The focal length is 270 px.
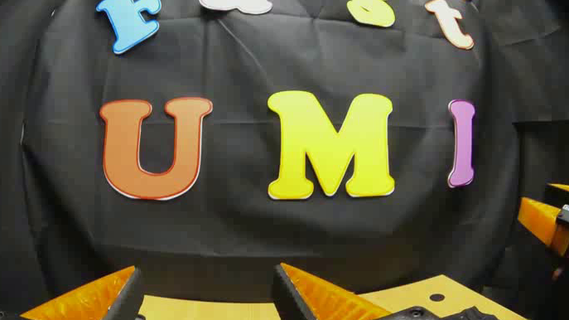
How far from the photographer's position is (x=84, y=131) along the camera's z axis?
0.551 metres

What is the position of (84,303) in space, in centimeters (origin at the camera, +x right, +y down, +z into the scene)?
(-8.1, 7.3, 7.4)

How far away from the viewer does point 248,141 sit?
24.40 inches

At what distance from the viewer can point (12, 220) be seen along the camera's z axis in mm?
399

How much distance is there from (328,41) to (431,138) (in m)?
0.419

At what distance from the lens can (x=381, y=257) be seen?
2.146ft

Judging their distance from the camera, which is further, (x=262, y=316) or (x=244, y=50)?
(x=244, y=50)

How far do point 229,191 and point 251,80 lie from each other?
1.031ft

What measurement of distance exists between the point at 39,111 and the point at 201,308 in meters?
0.750

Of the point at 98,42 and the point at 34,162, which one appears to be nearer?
the point at 34,162

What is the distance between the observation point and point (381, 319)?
3.05 inches

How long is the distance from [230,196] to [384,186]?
39.8cm

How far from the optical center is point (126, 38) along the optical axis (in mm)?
594

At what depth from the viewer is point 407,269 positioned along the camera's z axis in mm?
676

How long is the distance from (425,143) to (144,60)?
0.831 meters

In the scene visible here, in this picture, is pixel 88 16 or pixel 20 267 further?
pixel 88 16

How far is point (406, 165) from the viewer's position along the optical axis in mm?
676

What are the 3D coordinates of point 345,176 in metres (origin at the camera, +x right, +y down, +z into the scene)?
(0.156, 0.047, 0.655)

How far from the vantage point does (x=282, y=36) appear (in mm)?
648

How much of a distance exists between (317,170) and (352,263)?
295 mm

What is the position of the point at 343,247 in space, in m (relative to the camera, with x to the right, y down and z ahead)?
(0.162, 0.247, 0.639)
